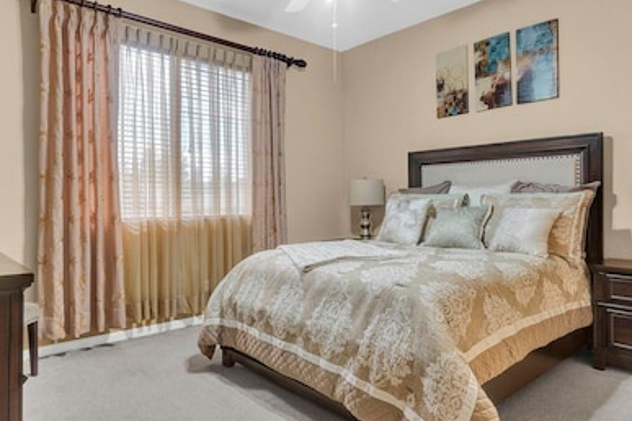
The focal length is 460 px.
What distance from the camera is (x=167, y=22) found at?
376cm

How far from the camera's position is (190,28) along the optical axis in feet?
12.8

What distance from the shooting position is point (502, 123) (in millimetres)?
3907

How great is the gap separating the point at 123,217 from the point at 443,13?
3366 mm

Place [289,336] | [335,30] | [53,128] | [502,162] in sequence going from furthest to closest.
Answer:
[335,30], [502,162], [53,128], [289,336]

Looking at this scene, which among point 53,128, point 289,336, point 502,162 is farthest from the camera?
point 502,162

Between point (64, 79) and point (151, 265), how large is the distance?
153cm

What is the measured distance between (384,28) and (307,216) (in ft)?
6.84

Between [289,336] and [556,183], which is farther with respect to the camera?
[556,183]

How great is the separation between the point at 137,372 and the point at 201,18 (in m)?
2.95

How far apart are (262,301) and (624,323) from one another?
7.20 ft

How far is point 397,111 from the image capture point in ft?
15.4

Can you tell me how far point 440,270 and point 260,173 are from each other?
239 cm

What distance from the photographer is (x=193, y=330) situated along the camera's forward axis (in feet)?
12.5

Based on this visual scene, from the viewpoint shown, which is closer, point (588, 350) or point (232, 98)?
point (588, 350)

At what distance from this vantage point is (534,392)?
2577mm

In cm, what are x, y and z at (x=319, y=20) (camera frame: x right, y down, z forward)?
(2, -184, 436)

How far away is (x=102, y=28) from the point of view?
10.8 ft

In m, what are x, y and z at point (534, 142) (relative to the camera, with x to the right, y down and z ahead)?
(1.72, -0.54, 3.65)

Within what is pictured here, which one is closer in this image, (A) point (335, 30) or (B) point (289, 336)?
(B) point (289, 336)

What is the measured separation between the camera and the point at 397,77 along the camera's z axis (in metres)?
4.67

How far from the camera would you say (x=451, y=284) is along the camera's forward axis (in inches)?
82.0

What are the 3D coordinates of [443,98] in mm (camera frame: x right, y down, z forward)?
(1182, -1052, 4289)
